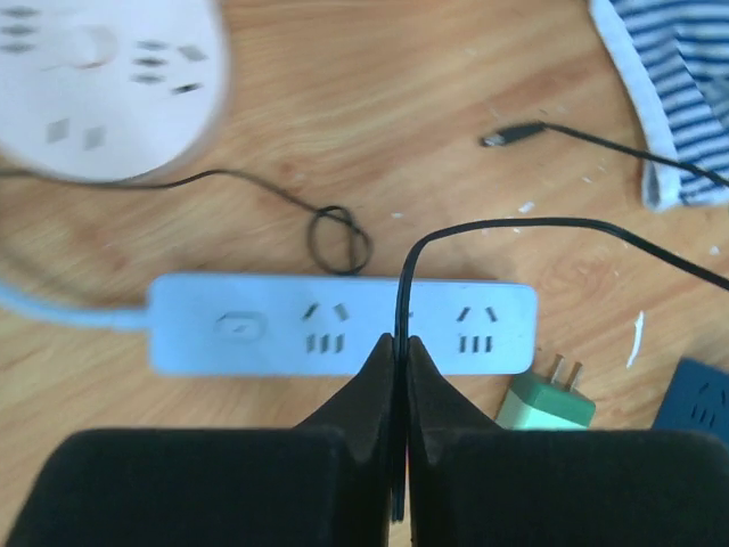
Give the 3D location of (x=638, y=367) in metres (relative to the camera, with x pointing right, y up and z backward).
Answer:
(0.164, -0.056, -0.281)

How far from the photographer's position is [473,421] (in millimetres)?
81

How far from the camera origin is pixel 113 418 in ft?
0.800

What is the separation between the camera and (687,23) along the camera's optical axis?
0.795ft

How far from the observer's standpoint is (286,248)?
24.4 centimetres

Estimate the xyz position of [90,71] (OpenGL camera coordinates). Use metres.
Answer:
(-0.104, 0.077, -0.196)

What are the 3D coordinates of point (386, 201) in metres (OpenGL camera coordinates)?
(0.012, 0.036, -0.247)

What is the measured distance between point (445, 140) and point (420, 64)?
39 millimetres

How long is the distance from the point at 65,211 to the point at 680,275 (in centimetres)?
32.5

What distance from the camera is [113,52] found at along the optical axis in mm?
196

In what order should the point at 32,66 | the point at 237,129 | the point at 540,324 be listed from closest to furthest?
the point at 32,66, the point at 237,129, the point at 540,324

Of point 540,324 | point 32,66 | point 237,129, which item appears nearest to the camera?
point 32,66

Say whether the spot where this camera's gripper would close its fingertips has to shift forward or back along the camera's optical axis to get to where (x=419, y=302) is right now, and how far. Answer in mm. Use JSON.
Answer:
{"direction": "forward", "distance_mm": 76}

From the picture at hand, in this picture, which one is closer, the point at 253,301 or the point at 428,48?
the point at 253,301

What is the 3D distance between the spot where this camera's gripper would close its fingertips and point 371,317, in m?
0.075

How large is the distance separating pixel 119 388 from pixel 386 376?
18.6 centimetres

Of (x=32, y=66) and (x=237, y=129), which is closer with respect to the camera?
(x=32, y=66)

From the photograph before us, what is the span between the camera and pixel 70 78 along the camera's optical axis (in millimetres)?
195

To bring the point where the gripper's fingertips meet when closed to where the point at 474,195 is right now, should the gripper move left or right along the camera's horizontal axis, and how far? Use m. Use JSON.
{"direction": "right", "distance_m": 0.046}

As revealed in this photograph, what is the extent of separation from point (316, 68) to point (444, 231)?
100 mm

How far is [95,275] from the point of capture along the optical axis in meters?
0.234

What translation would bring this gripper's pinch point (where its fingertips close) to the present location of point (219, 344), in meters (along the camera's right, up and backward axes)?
(-0.074, -0.011, -0.069)

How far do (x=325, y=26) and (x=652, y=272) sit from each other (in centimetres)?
22.2

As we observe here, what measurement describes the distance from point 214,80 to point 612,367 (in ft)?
0.842

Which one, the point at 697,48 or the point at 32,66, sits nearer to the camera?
the point at 32,66

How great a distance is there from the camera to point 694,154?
0.248m

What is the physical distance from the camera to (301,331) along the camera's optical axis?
0.221 metres
